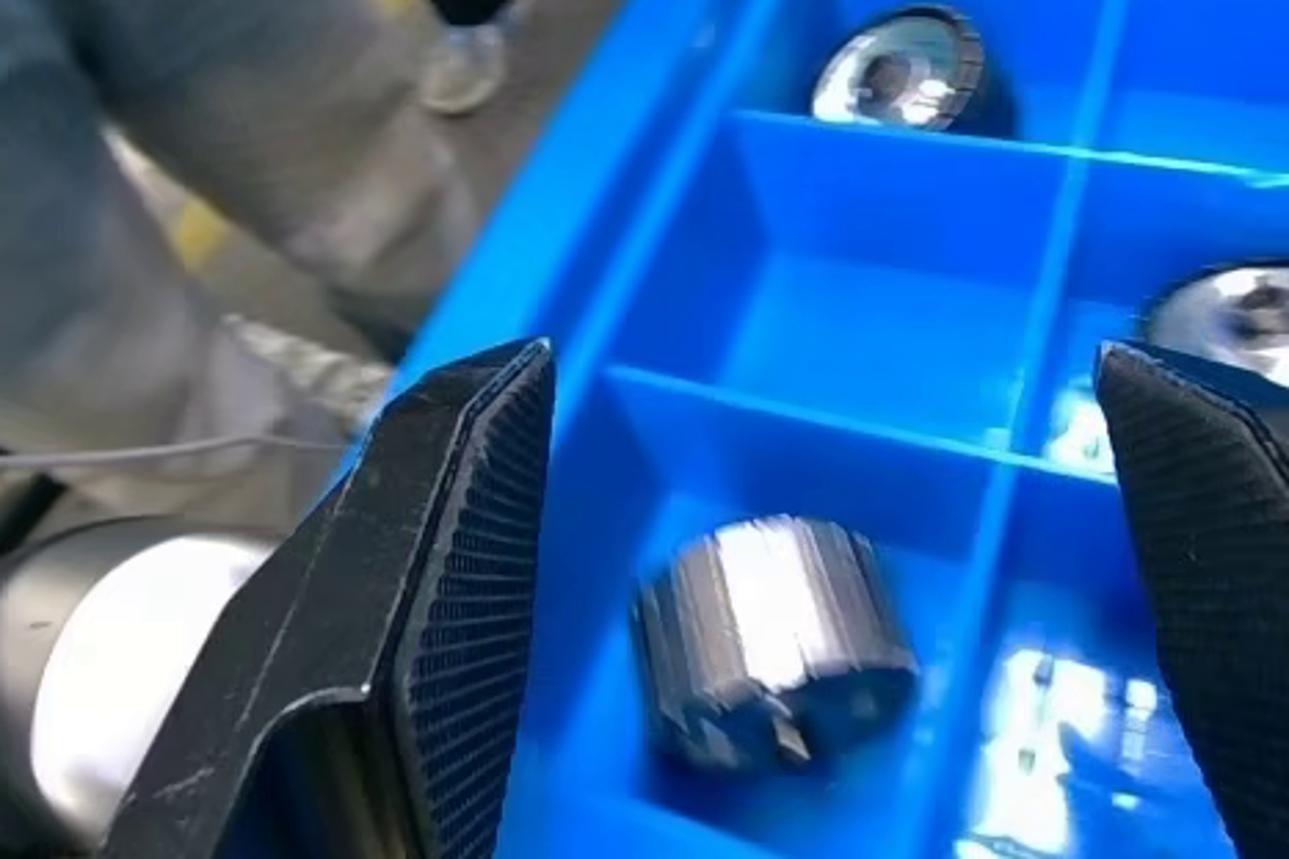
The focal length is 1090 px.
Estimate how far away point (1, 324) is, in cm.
52.1
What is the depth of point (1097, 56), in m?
0.173
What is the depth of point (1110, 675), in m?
0.140
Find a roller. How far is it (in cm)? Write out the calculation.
Position in the image: (774, 639)
Edges: (639, 667), (901, 623)
Apparent span = sqrt((901 - 639)^2 + (667 - 623)^2) = 266 px
True span ≈ 3.4 cm
Distance = focal length * true span / apparent span = 1090 * 3.4 / 266 = 13.9 cm
